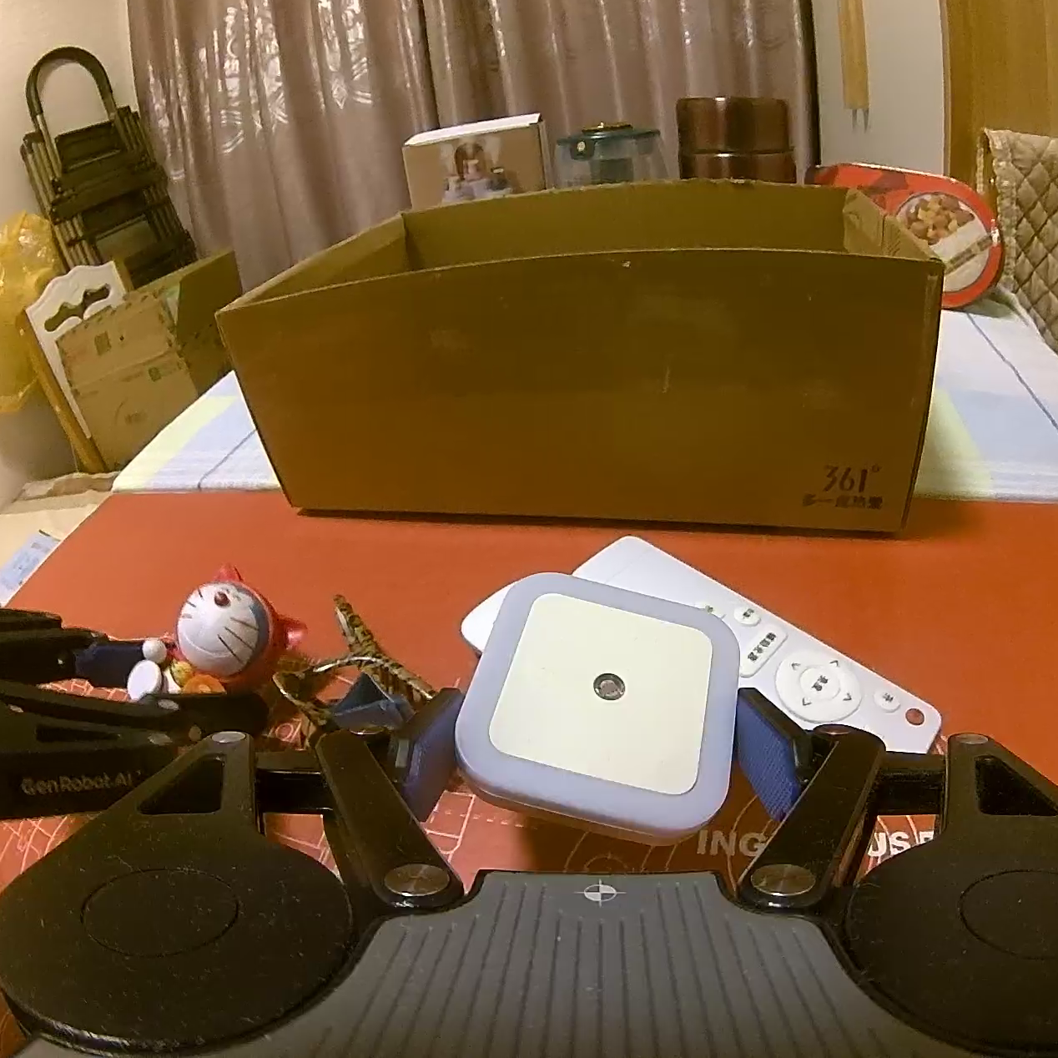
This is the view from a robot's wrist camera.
Pulled directly away from the camera, would the white remote lead the way ahead of the square night light?
yes
If one arm comes in from the left edge of the photo and another from the right, which arm is nearer to the white remote, left or right?
right
Scanning the photo from the right edge inward, does the white remote show up later than the square night light?
no
If the arm's fingers were set just wide enough for the square night light, would they be too narrow for the cardboard box at <585, 374>?
yes
If a slot were cut just big enough for the square night light to pass through lying flat, could the cardboard box at <585, 374> also pass through it?
no
